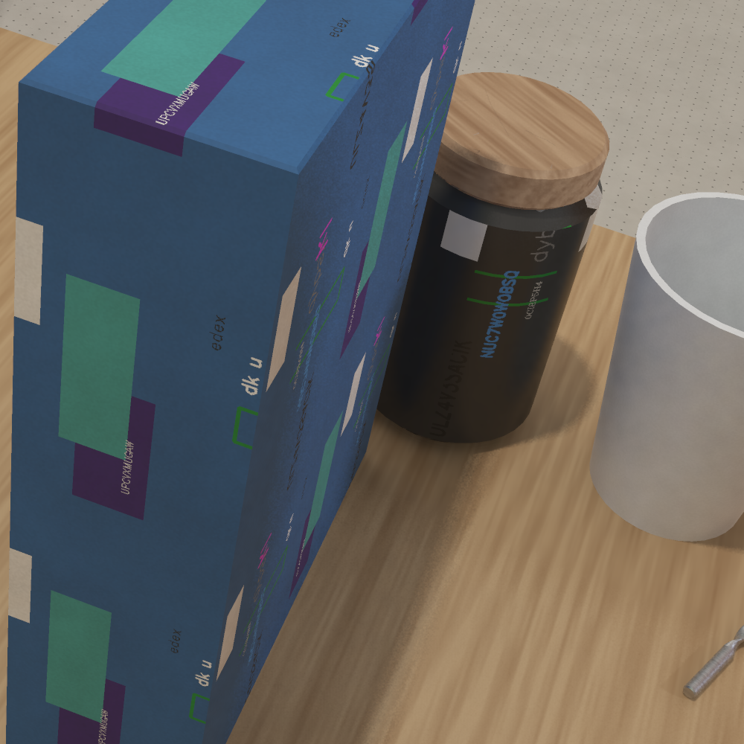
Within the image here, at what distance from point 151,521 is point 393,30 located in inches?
4.73

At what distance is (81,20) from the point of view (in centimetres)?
211.1

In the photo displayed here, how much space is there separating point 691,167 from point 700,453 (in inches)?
66.63

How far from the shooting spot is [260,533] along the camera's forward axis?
0.35m

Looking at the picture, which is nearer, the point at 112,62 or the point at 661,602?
the point at 112,62

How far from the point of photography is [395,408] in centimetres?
51.8

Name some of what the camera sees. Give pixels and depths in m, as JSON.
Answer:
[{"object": "cup", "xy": [678, 374], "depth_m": 0.459}]

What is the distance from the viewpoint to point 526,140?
462 mm

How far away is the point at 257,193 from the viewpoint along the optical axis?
0.869 ft

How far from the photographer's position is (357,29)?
0.991ft

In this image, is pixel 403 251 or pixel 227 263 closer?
pixel 227 263

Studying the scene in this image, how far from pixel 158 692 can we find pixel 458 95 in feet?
0.72

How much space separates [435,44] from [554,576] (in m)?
0.20

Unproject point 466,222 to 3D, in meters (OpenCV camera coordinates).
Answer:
(0.030, -0.047, 0.460)

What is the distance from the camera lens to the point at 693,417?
46.7 centimetres

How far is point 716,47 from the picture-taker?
7.887ft

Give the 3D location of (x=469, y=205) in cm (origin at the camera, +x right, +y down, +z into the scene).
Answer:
(3.1, -5.2, 46.0)

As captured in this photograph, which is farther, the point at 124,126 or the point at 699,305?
the point at 699,305
